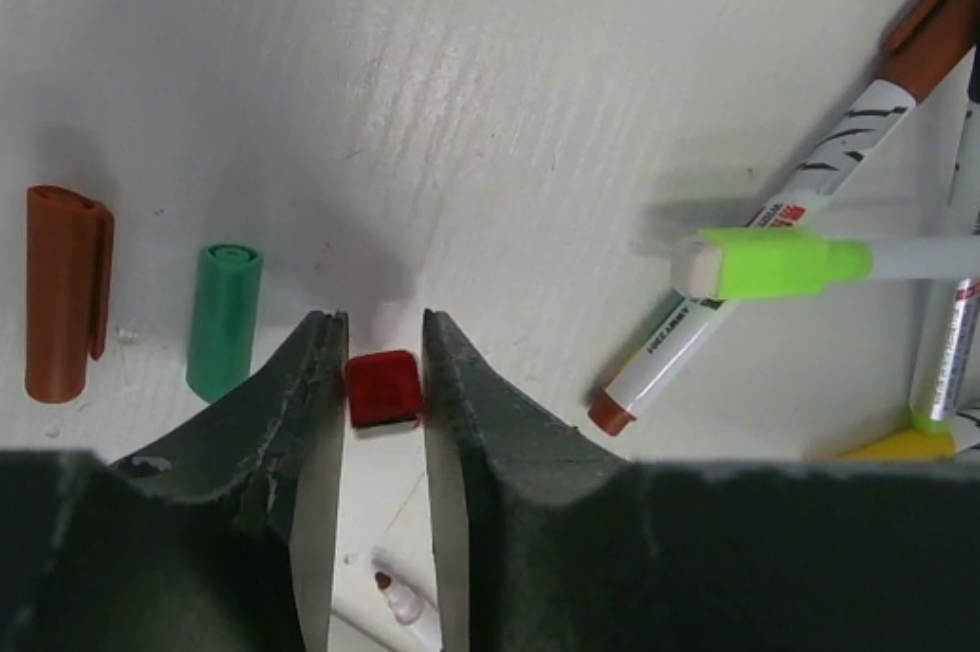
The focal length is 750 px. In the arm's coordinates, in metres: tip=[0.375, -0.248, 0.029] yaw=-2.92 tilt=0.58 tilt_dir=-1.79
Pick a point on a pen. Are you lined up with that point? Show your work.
Pen: pixel (927, 44)
Going straight down, the gripper lands at: (384, 326)
Gap right in the image ≈ 0.118 m
Gap up in the image ≈ 0.052 m
Image right, in the arm's axes = (cos(yaw), sin(yaw)) = (cos(-2.92), sin(-2.92)) = (-0.976, -0.220)
Image up, in the arm's axes = (-sin(yaw), cos(yaw)) = (0.220, -0.976)
Move = gap right × image right + gap up × image up = 0.118 × (-0.976, -0.220) + 0.052 × (0.220, -0.976) = (-0.104, -0.077) m
Target = tip + move = (0.375, -0.248) + (-0.104, -0.077) = (0.271, -0.325) m
Length of the move = √((-0.104)² + (-0.077)²) = 0.129 m
Lined up (within 0.02 m)? 0.129 ≥ 0.02, so no
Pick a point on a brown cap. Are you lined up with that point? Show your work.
Brown cap: pixel (69, 262)
Going straight down, the gripper lands at: (384, 326)
Gap right in the image ≈ -0.057 m
Gap up in the image ≈ 0.018 m
Image right, in the arm's axes = (cos(yaw), sin(yaw)) = (cos(-2.92), sin(-2.92)) = (-0.976, -0.220)
Image up, in the arm's axes = (-sin(yaw), cos(yaw)) = (0.220, -0.976)
Move = gap right × image right + gap up × image up = -0.057 × (-0.976, -0.220) + 0.018 × (0.220, -0.976) = (0.060, -0.005) m
Target = tip + move = (0.375, -0.248) + (0.060, -0.005) = (0.435, -0.253) m
Length of the move = √(0.060² + (-0.005)²) = 0.060 m
Lined up (within 0.02 m)? 0.060 ≥ 0.02, so no
